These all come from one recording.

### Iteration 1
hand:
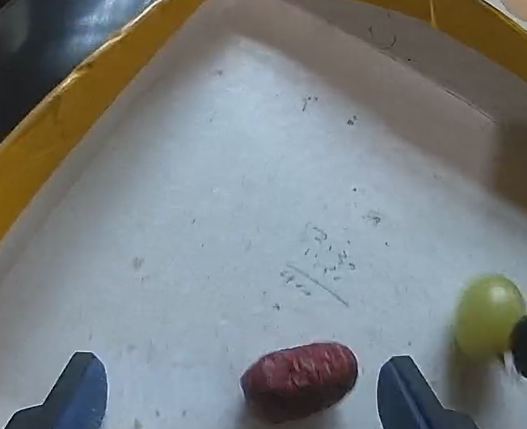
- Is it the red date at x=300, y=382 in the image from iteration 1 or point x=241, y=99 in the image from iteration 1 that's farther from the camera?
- Point x=241, y=99 in the image from iteration 1
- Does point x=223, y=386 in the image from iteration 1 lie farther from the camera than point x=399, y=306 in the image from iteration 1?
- No

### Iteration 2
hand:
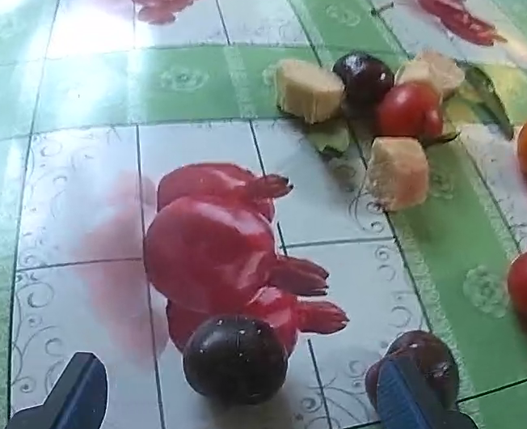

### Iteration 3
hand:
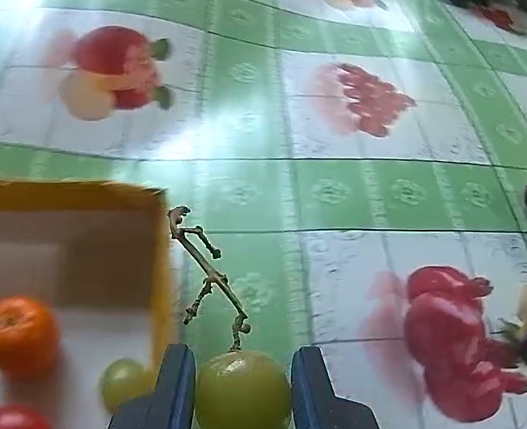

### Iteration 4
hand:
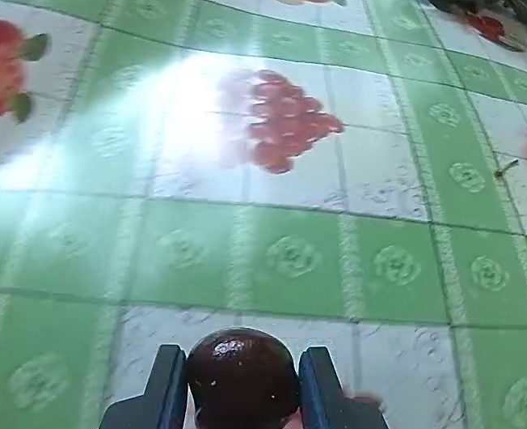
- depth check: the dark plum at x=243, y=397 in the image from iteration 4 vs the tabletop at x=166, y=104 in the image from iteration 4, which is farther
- The tabletop

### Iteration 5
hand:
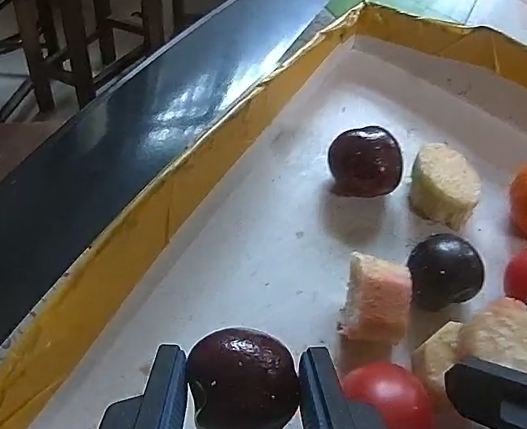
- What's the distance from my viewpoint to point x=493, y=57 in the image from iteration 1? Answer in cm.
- About 17.7 cm
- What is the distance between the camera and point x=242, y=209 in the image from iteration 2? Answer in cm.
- About 18.7 cm
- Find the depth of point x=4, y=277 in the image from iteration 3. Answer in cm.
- About 23.0 cm
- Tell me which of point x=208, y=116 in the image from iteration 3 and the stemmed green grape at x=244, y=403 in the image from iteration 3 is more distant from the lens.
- Point x=208, y=116 in the image from iteration 3
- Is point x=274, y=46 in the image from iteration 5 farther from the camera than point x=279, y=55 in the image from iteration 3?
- No
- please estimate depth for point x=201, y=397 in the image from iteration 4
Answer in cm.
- About 10.9 cm
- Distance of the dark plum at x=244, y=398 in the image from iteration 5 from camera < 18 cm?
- Yes
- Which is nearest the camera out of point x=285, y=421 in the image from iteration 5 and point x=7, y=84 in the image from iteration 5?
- Point x=285, y=421 in the image from iteration 5
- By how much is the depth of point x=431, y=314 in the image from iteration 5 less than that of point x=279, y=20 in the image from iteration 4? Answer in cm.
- 19.7 cm
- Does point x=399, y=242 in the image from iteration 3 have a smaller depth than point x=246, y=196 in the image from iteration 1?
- No
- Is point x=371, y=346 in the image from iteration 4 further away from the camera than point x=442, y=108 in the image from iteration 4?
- No
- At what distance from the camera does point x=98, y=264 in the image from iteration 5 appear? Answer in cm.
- About 12.5 cm
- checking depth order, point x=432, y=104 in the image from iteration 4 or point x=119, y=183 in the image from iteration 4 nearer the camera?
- Point x=119, y=183 in the image from iteration 4
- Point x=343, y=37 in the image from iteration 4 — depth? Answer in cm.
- About 36.5 cm
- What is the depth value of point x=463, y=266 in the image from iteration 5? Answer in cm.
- About 15.8 cm
